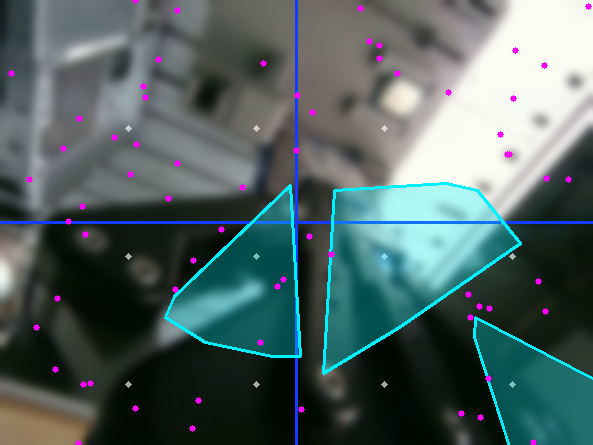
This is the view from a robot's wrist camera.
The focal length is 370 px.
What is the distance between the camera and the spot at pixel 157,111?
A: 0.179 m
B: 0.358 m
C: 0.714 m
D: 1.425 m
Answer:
B
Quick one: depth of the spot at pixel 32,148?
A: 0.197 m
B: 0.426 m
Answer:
A
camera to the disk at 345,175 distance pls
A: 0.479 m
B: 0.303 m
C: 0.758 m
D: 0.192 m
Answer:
B
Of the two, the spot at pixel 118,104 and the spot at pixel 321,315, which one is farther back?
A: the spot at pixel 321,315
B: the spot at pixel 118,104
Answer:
B
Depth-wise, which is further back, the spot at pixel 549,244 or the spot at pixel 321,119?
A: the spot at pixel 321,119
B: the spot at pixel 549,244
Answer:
B
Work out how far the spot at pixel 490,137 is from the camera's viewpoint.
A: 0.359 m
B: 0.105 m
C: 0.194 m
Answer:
A
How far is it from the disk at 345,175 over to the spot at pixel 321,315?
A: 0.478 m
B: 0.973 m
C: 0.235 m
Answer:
C
